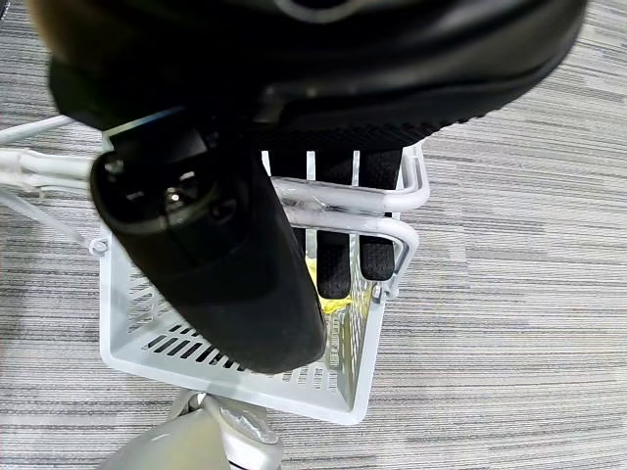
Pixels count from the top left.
<question>From the spot at (611, 90), how far is the spot at (522, 250) in millimetres?</question>
<answer>690</answer>
<question>Which is the closer of the two, the spot at (431, 412) or the spot at (187, 363)?</question>
<answer>spot at (187, 363)</answer>
<question>depth of the spot at (354, 437)
Measure in millimetres.</question>
<answer>566</answer>
<question>Tell me which of the spot at (522, 250) and the spot at (611, 90) sits nearer to the lens.</question>
<answer>spot at (522, 250)</answer>
<question>For this image, is the camera closer to the spot at (503, 408) or not, when compared with the spot at (7, 424)?</question>
<answer>no</answer>
<question>how far the spot at (431, 412) from the spot at (354, 437)
Measure in millimetres.</question>
<answer>166</answer>
